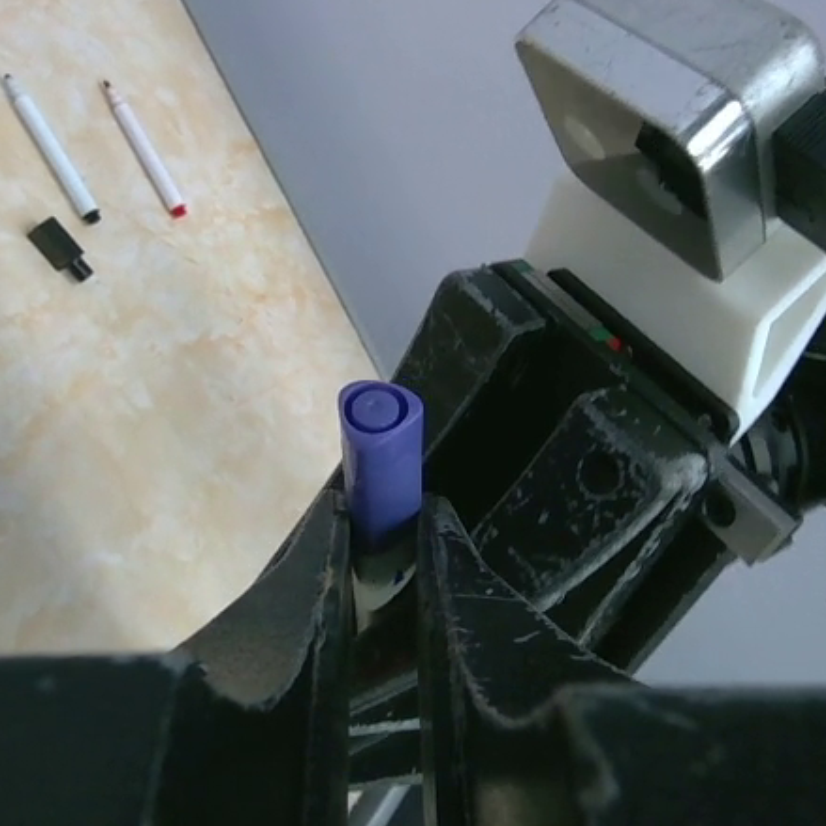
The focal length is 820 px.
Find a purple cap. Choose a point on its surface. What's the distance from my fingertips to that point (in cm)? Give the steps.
Where the fingertips would meet: pixel (385, 516), depth ≈ 14.9 cm
Purple cap: pixel (381, 409), depth ≈ 12.1 cm
Ahead = object depth − fingertip depth = 12.1 − 14.9 = -2.8 cm
Right of the fingertips ≈ -0.1 cm
Down from the fingertips ≈ -1.9 cm
Distance = √(ahead² + right² + down²) = √((-2.8)² + (-0.1)² + (-1.9)²) = 3.4 cm
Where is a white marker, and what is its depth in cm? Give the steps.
Location: (25, 108)
Edges: (6, 75), (95, 221)
Size in pixels = √((95 − 6)² + (221 − 75)²) = 171 px
Actual size ≈ 8.6 cm
Depth = focal length × actual size ÷ size in pixels = 820 × 8.6 ÷ 171 = 41.2 cm
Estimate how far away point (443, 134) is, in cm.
59.2
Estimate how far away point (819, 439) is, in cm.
20.7
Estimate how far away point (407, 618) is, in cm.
15.1
